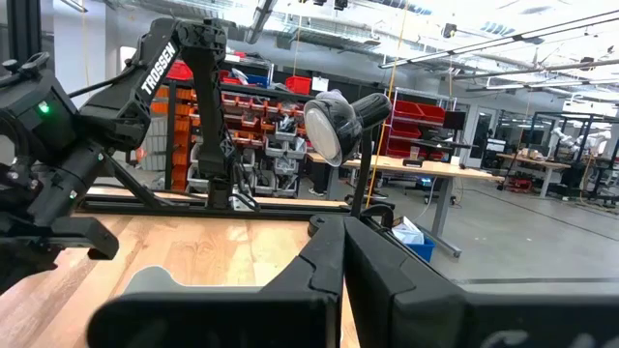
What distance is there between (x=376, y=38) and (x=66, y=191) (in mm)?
5149

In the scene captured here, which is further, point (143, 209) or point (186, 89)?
point (186, 89)

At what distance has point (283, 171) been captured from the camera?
2346 millimetres

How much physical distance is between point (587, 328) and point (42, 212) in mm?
389

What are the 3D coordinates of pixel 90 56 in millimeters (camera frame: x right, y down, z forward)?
(-3179, -1715, 4472)

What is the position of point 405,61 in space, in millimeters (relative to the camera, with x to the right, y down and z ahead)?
(1555, -1880, 5143)

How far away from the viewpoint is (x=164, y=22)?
1.579ft

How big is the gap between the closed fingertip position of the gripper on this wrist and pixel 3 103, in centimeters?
34.2

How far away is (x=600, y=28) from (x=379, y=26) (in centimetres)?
305.5

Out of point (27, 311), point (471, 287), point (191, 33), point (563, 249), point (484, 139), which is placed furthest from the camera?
point (484, 139)

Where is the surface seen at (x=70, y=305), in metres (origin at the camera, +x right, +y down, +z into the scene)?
(-0.290, 0.157, 0.374)

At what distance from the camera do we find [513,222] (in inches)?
162.43

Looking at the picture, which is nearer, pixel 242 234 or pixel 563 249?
pixel 242 234

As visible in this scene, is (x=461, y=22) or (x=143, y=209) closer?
(x=143, y=209)

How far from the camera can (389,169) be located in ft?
8.358

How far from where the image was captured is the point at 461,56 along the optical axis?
5120 millimetres

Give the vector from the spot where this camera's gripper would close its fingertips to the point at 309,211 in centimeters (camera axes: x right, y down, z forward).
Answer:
(-1.4, 7.3, 69.9)

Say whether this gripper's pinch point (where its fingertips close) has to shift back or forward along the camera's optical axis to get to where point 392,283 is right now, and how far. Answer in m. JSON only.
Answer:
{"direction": "back", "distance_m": 0.048}

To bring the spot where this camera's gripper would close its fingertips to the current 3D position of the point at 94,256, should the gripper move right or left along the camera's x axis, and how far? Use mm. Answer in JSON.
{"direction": "left", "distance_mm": 218}

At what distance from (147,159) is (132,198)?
222.7 cm

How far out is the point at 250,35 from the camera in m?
4.816

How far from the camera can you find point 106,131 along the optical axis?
37.5 centimetres

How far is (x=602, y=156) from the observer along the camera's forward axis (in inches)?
201.17

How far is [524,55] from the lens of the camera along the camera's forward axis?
4.995 meters

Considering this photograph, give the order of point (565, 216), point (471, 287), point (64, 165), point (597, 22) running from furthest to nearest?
point (565, 216)
point (597, 22)
point (471, 287)
point (64, 165)

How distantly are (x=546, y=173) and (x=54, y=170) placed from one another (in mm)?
6630

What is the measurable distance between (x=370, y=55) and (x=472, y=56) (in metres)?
1.672
